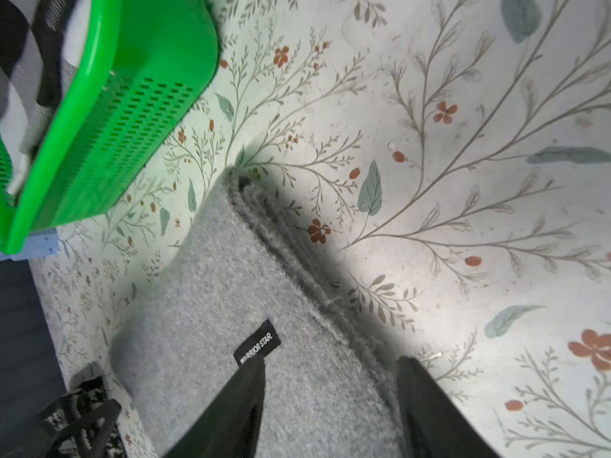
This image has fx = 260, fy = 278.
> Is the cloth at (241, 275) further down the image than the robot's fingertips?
No.
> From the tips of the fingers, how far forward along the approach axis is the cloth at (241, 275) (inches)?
3.3 in.
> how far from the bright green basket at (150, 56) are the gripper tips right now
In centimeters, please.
21.8 cm, roughly.
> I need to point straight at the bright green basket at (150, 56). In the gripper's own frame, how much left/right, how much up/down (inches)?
Move the gripper 5.0 in to the left and 4.2 in up.
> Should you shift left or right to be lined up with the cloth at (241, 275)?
Going by the photo, left.
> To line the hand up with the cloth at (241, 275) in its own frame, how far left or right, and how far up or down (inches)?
The alignment correction needed for the cloth at (241, 275) in the tool frame is 2.6 in to the left and 0.9 in down.
